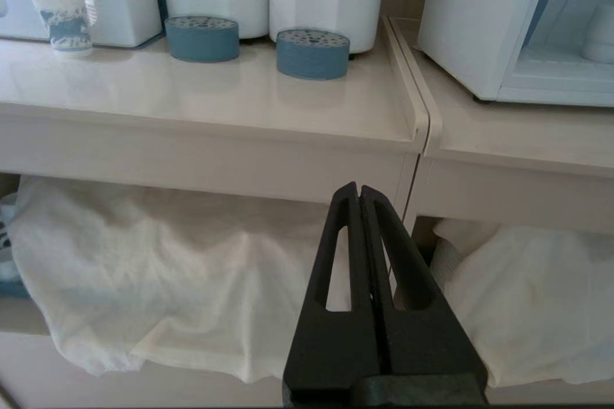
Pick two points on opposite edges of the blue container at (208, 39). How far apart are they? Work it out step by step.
True size ≈ 11.4 cm
Edge pixels: (167, 39), (238, 39)
Apparent size = 238 - 167 = 71 px
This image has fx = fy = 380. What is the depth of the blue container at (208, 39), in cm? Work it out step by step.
Distance from the camera = focal length * true size / apparent size = 380 * 11.4 / 71 = 61.0 cm
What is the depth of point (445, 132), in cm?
47.8
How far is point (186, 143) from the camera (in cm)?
46.2
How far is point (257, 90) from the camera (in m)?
0.538
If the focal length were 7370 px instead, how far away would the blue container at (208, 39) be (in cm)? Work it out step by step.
Distance from the camera = focal length * true size / apparent size = 7370 * 11.4 / 71 = 1183.4 cm
